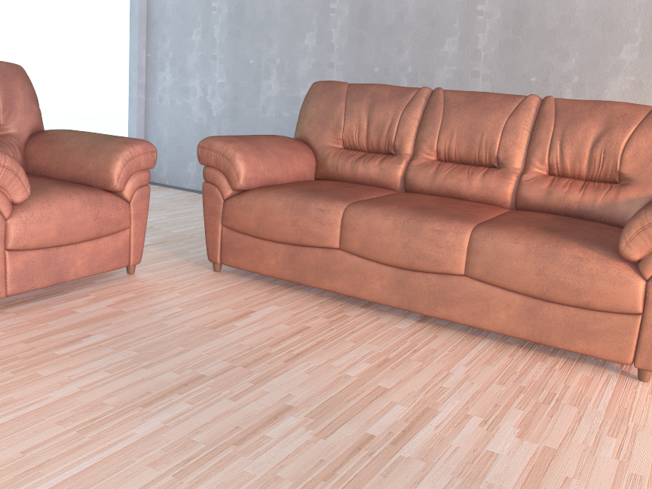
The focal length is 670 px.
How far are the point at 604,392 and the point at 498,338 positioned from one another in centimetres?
51

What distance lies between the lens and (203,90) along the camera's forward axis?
17.4 ft

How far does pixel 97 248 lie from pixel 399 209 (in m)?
1.30

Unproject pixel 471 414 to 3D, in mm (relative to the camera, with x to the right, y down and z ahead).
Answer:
(434, 508, 1998)

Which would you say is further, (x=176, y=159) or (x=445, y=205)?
(x=176, y=159)

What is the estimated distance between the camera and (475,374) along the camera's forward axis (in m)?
2.29

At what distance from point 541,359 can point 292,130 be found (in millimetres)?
2954

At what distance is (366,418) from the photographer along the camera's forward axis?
6.31 feet

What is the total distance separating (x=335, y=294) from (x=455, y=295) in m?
0.63

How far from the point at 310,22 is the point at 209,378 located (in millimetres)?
3303

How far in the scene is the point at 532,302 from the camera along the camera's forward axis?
248 centimetres

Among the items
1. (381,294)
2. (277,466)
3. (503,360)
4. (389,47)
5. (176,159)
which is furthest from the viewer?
(176,159)

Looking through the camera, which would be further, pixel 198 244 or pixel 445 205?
pixel 198 244

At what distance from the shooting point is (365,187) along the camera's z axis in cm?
330

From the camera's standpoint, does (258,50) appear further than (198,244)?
Yes

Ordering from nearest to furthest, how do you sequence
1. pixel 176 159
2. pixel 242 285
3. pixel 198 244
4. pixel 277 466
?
1. pixel 277 466
2. pixel 242 285
3. pixel 198 244
4. pixel 176 159

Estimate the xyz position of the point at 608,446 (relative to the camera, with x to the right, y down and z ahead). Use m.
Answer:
(0.79, 0.57, 1.88)

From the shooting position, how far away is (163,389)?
2001 mm

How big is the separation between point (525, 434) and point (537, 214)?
1246 millimetres

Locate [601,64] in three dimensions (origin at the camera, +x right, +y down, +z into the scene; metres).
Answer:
(1.58, -1.03, 3.82)

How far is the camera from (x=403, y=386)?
2.15 metres

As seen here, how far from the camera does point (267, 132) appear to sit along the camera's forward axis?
5047mm

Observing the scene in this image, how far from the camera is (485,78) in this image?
417cm
